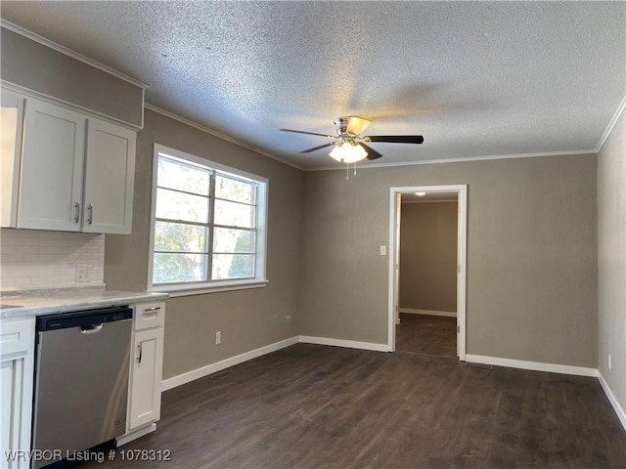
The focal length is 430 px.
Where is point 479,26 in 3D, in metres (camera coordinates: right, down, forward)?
(0.86, -1.07, 2.19)

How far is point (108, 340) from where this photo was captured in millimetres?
2533

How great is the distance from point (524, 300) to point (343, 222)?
2.41 metres

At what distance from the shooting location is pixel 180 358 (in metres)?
3.91

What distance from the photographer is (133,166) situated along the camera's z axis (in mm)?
3102

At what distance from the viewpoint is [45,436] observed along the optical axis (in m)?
2.21

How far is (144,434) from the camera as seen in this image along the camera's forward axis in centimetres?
283

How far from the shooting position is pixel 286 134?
431cm

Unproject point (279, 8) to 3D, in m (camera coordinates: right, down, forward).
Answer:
(-0.16, -1.10, 2.08)

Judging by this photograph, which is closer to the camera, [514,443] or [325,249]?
[514,443]

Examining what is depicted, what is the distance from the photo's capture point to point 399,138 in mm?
3246

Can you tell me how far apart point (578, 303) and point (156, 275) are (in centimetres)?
437

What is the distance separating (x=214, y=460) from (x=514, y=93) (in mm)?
3165

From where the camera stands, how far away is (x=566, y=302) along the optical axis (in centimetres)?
470

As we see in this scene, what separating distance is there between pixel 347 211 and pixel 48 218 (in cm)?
390

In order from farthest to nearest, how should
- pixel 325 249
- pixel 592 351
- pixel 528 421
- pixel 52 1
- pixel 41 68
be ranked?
pixel 325 249
pixel 592 351
pixel 528 421
pixel 41 68
pixel 52 1

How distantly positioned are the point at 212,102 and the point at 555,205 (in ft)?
12.6

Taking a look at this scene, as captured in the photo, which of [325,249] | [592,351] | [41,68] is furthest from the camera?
[325,249]

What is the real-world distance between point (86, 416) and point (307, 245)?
394 centimetres

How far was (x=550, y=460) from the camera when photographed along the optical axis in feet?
8.68

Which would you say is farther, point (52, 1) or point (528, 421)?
point (528, 421)

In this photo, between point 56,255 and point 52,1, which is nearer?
point 52,1

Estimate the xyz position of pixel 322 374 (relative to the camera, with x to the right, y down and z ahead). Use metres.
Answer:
(0.10, 1.44, 4.38)
